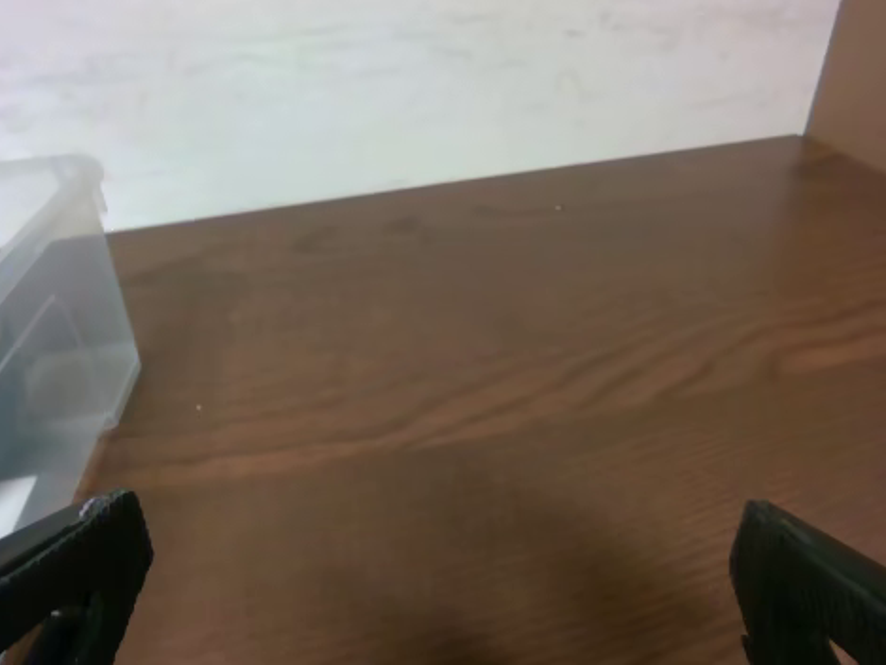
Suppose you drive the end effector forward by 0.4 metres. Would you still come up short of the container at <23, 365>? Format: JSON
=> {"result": false}
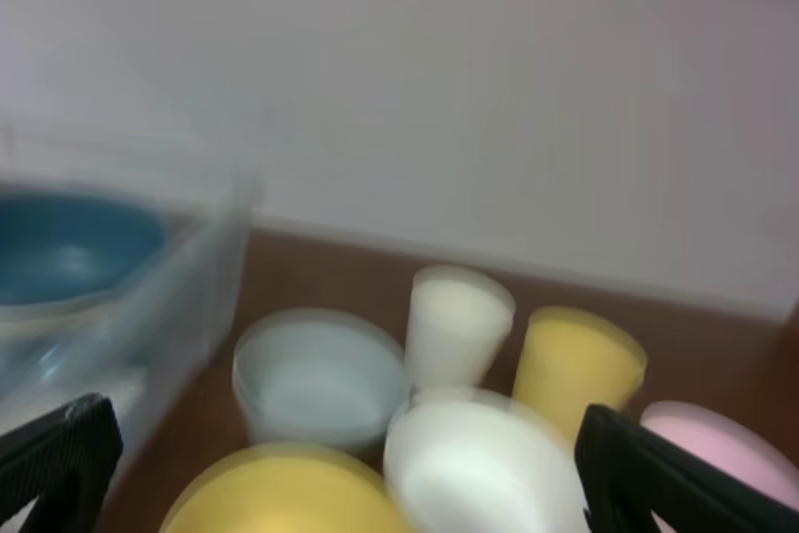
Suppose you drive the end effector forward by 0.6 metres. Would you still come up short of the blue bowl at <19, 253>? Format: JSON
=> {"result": false}
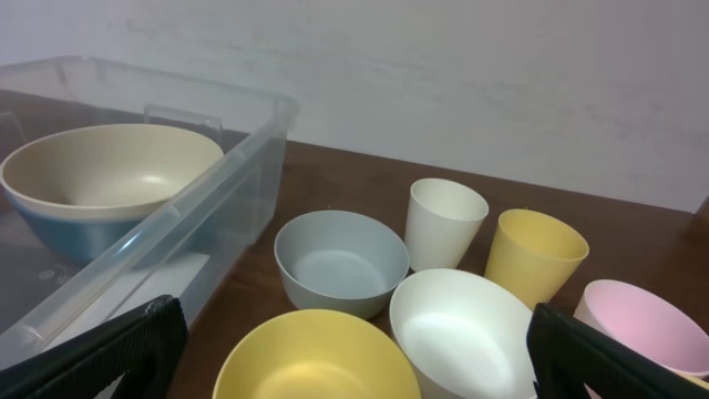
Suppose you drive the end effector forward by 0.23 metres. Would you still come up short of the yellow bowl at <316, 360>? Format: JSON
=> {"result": false}
